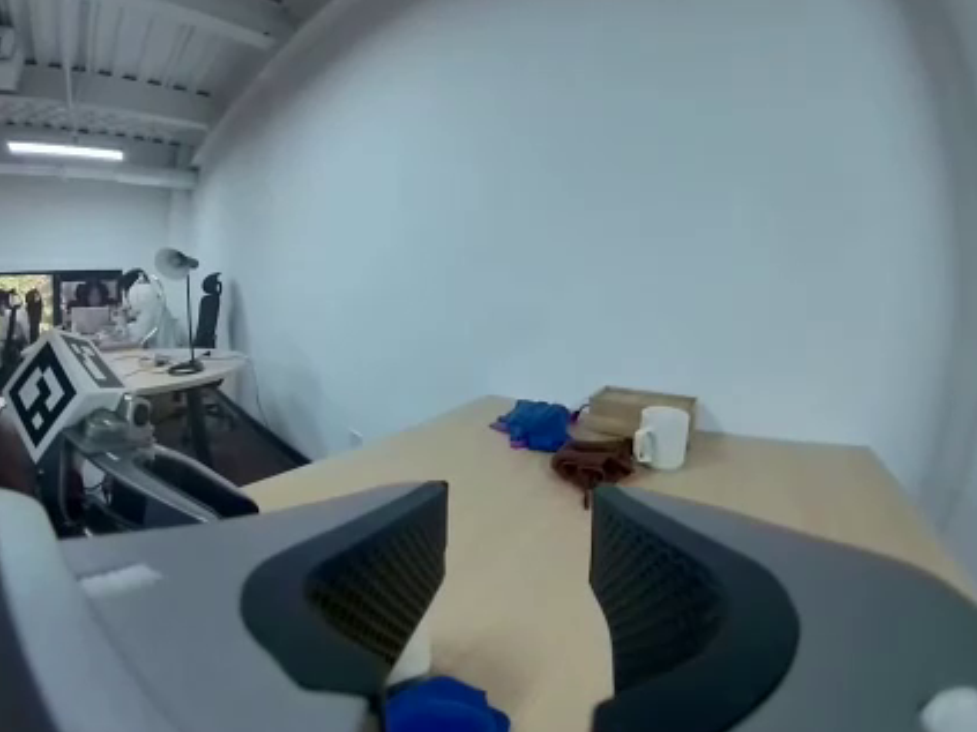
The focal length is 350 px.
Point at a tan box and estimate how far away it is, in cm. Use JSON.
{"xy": [615, 414], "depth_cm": 71.6}
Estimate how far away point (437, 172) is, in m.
1.13
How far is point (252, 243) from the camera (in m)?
2.10
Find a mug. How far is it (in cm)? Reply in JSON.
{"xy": [661, 437], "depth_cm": 56.4}
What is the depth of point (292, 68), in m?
1.77
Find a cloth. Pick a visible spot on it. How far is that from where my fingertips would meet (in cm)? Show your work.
Where the fingertips would meet: pixel (492, 480), depth ≈ 10.7 cm
Cloth: pixel (590, 467), depth ≈ 51.8 cm
Forward = object depth - fingertip depth = 51.8 - 10.7 = 41.1 cm
Right of the fingertips ≈ 12.6 cm
Down from the fingertips ≈ 18.5 cm
Straight-line distance = √(forward² + right² + down²) = √(41.1² + 12.6² + 18.5²) = 46.8 cm
